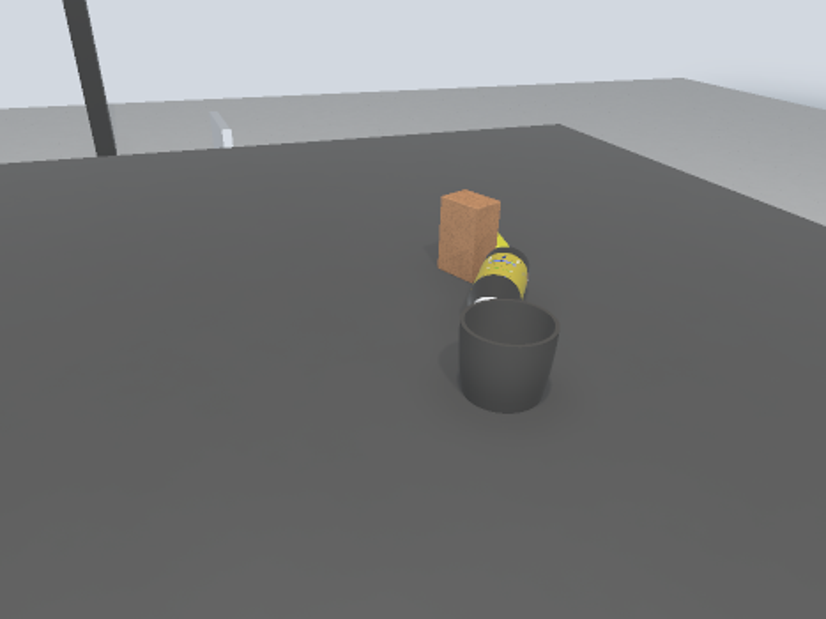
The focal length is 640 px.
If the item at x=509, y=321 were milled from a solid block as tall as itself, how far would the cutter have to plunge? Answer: around 52mm
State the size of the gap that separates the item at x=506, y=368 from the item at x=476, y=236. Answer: around 135mm
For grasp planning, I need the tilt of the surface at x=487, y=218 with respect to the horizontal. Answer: around 90°
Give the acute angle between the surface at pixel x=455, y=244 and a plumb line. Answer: around 0°
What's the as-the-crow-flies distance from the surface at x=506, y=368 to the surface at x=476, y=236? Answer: around 201mm
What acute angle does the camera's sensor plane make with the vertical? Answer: around 28°
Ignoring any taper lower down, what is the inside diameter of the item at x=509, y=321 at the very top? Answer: around 59mm
